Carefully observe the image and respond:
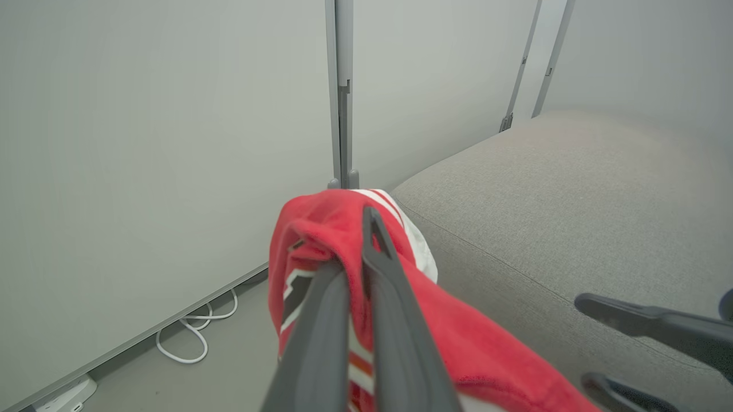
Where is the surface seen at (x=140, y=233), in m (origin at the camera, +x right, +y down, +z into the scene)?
(-0.421, 0.068, 0.508)

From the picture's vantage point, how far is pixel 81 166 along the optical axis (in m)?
0.41

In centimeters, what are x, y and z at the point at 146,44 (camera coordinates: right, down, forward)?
(-33.4, -23.2, 41.0)

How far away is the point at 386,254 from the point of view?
3.35 inches

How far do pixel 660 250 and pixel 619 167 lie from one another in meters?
0.28

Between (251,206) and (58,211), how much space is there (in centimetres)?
32.1

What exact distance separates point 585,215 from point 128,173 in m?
0.76

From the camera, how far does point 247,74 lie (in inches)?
20.93

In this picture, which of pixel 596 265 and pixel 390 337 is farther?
pixel 596 265

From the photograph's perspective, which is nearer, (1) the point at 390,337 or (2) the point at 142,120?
(1) the point at 390,337

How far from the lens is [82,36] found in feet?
1.17

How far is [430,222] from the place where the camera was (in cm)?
50.1

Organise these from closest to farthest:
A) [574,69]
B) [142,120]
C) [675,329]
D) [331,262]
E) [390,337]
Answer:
[390,337], [331,262], [675,329], [142,120], [574,69]

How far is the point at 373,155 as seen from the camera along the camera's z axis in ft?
2.95

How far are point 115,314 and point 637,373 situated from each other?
83.7cm

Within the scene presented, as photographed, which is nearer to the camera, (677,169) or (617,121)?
(677,169)

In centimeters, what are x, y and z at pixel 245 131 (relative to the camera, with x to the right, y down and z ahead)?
(-24.9, -13.5, 57.4)

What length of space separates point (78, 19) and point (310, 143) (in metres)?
0.44

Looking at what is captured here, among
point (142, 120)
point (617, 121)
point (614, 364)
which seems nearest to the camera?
point (614, 364)

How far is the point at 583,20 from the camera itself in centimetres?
111.7

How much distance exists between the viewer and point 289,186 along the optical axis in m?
0.71

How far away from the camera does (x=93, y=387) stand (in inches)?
21.56

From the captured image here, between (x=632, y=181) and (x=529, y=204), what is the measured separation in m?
0.26
